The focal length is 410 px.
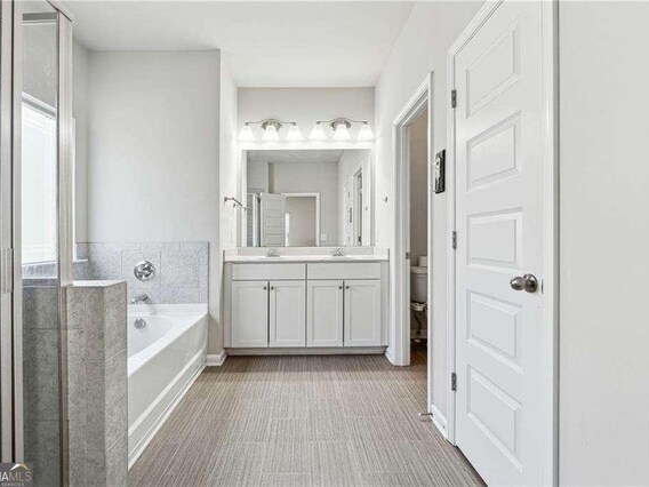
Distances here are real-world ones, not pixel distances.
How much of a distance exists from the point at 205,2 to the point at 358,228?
7.56ft

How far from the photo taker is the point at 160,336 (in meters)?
3.13

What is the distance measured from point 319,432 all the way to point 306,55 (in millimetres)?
2828

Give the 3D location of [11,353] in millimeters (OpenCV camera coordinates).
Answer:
(-982, 346, 1288)

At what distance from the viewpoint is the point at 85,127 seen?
128 inches

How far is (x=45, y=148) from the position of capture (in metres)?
1.42

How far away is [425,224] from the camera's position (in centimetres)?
427

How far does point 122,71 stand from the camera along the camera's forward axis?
10.8 ft

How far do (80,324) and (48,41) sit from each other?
1.00 metres

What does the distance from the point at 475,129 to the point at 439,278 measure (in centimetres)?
82

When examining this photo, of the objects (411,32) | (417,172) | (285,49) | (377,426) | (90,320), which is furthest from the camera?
(417,172)

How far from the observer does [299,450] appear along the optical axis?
196cm

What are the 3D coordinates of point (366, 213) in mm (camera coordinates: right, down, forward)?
(416, -302, 4065)

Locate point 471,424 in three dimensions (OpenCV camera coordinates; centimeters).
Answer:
(64, 79, 179)

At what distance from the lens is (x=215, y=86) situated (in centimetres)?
332

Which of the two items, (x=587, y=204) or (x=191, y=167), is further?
(x=191, y=167)

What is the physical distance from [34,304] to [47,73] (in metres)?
0.80

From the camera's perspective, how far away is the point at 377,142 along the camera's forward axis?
3.97 metres

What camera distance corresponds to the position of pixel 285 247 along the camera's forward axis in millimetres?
4056

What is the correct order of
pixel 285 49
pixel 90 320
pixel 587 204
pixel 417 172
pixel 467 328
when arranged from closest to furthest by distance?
pixel 587 204 < pixel 90 320 < pixel 467 328 < pixel 285 49 < pixel 417 172

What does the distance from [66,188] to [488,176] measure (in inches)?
63.0

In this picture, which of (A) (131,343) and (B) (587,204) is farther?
(A) (131,343)

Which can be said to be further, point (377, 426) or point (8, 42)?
point (377, 426)
